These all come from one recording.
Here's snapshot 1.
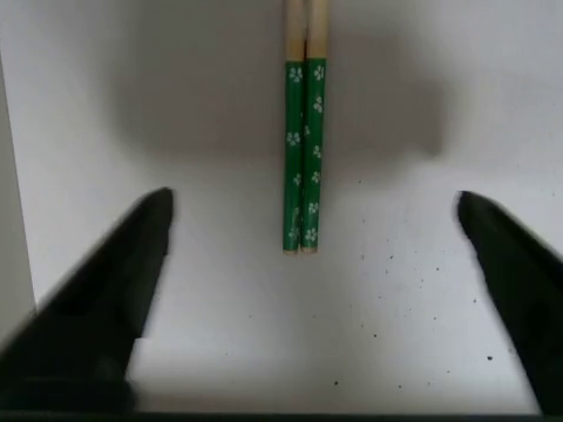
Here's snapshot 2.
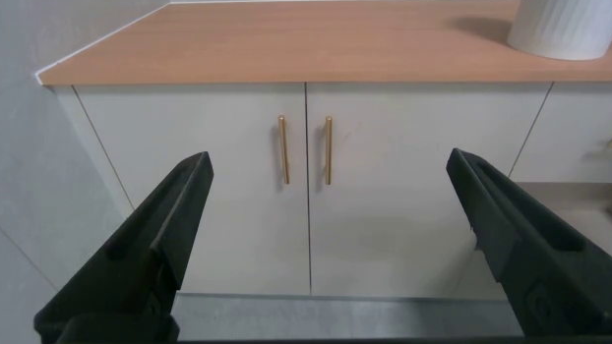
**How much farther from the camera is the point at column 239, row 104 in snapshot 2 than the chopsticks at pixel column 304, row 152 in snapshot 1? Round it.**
39 cm

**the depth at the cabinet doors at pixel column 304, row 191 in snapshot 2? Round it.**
67 cm

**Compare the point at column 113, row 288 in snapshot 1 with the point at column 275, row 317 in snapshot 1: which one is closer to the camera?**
the point at column 113, row 288 in snapshot 1

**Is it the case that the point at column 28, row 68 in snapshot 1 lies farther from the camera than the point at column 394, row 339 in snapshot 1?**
no

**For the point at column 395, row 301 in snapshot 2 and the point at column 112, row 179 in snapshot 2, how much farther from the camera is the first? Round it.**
36 cm

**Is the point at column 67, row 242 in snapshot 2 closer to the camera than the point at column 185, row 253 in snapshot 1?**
no

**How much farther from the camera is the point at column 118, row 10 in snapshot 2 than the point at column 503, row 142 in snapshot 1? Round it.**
56 cm

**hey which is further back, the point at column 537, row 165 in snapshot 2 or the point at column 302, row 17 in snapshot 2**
the point at column 302, row 17 in snapshot 2

